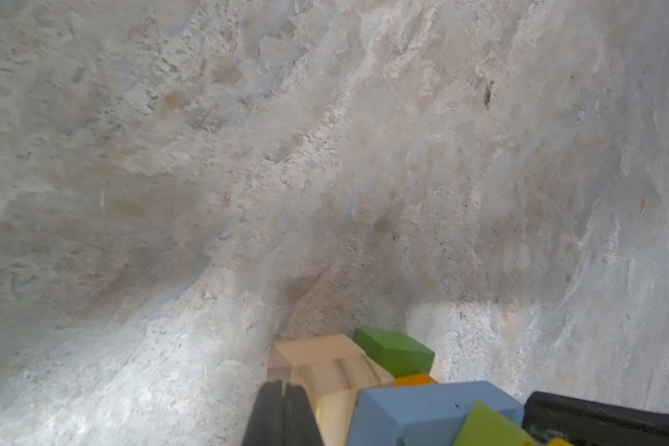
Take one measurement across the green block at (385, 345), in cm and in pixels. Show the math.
Physical size ≈ 2.9 cm
Opposite edges: (358, 328), (427, 372)
Apparent size = √((427 - 358)² + (372 - 328)²) = 82 px
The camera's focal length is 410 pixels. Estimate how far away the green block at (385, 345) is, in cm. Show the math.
Depth = focal length × physical size / apparent size = 410 × 2.9 / 82 = 14.5 cm
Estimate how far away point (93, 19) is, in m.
0.10
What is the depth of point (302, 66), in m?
0.13
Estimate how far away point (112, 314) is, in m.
0.11
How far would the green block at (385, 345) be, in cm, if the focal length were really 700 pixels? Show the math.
Depth = focal length × physical size / apparent size = 700 × 2.9 / 82 = 24.8 cm
